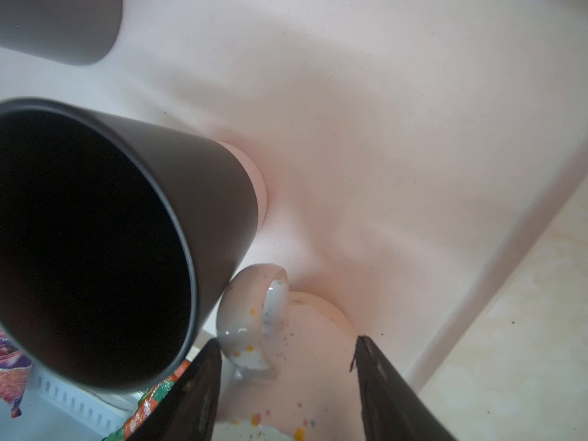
If you stretched a string from the point at (404, 241) straight to the point at (186, 380), how long would it be?
a. 20.4 centimetres b. 13.2 centimetres
Answer: b
Checking: how far is the point at (186, 380) from my camera right now?
a. 11.0 centimetres b. 7.4 centimetres
Answer: b
Does the point at (493, 235) lie farther from the camera than the point at (524, 33)?
a. Yes b. No
Answer: a
What's the camera's distance to the point at (201, 257)?
a. 11.4 centimetres b. 7.0 centimetres
Answer: b
Please tell me the depth of the point at (129, 355) as seen from the camera.
a. 8.3 centimetres b. 17.3 centimetres c. 36.0 centimetres d. 74.8 centimetres
Answer: a
Looking at this photo, what's the depth of the point at (334, 81)?
a. 13.8 centimetres b. 7.0 centimetres
Answer: a
Work out how far the point at (404, 241) is from the camera's viewpoint.
a. 32.8 centimetres b. 15.5 centimetres
Answer: b
